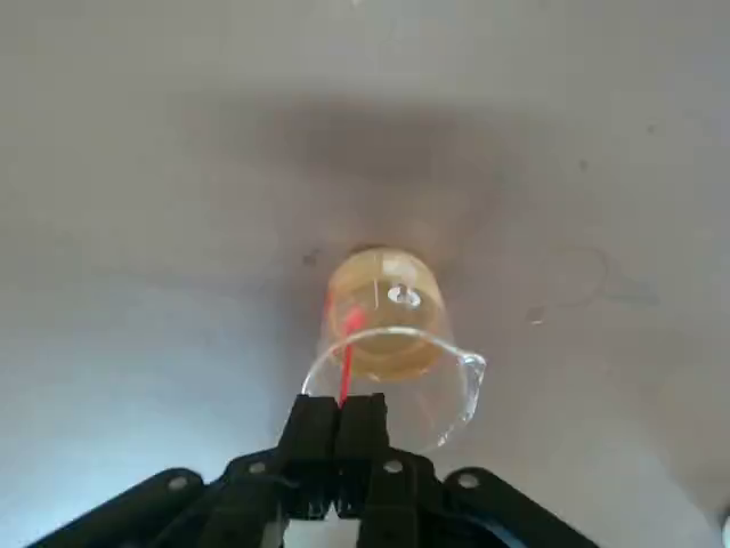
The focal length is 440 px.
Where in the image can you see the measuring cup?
[383,331]

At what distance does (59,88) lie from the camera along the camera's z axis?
226mm

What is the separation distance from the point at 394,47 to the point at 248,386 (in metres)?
0.24

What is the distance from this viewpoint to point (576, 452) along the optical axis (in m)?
0.34

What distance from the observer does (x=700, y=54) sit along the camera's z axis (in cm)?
21.4

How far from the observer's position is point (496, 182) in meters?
0.24

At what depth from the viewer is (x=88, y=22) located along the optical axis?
211 mm

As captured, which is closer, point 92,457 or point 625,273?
point 625,273

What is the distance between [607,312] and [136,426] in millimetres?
349

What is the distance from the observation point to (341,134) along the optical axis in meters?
0.23

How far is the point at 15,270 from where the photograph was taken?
0.901 feet

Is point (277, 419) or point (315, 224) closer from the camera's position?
point (315, 224)

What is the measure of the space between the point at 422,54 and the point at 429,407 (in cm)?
17.8

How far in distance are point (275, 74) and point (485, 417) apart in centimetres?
26.7

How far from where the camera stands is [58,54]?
0.716ft

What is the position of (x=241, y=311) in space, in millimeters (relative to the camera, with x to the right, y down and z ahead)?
(-83, 21, 286)

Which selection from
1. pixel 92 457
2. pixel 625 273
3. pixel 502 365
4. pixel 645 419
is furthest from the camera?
pixel 92 457

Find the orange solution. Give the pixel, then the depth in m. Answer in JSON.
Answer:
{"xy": [386, 299], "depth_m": 0.209}

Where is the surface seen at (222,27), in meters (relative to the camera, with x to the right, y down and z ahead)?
(-0.070, -0.121, 0.212)
